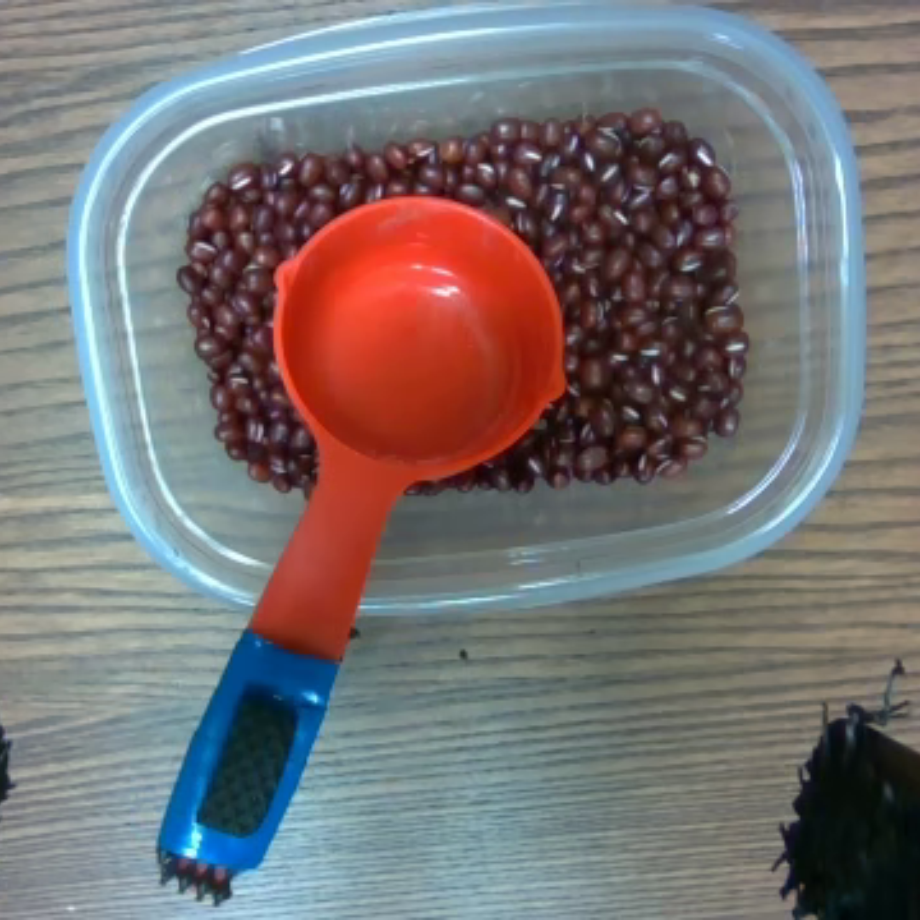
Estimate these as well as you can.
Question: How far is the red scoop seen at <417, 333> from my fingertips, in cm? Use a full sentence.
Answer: The gap between the jaw tips and the red scoop seen at <417, 333> is about 11.4 centimetres.

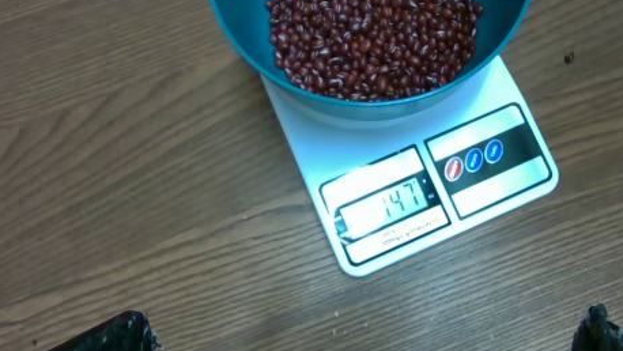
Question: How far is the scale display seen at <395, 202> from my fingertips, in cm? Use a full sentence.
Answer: The gap between the jaw tips and the scale display seen at <395, 202> is about 18.6 centimetres.

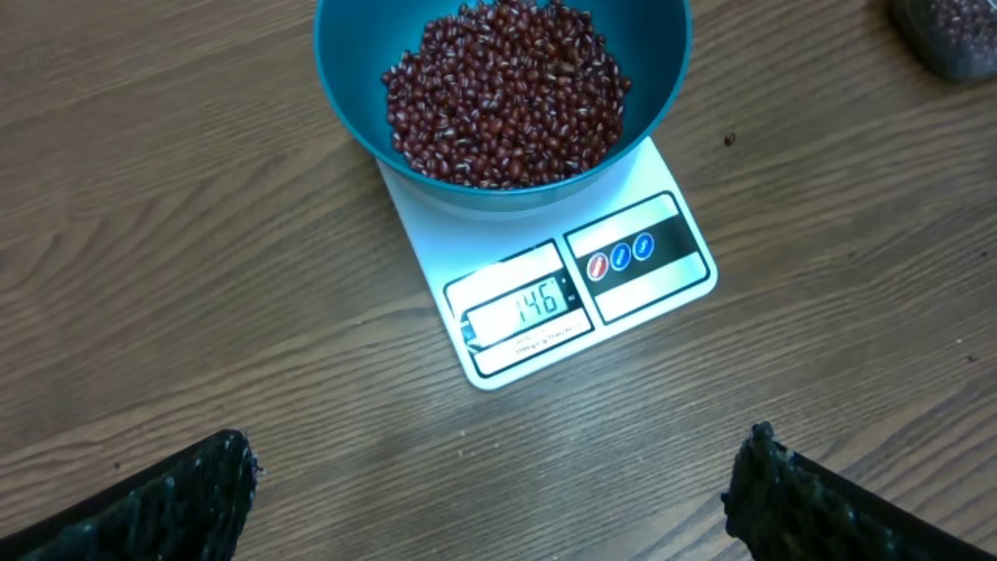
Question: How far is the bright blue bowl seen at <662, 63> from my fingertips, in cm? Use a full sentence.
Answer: The gap between the jaw tips and the bright blue bowl seen at <662, 63> is about 21.7 centimetres.

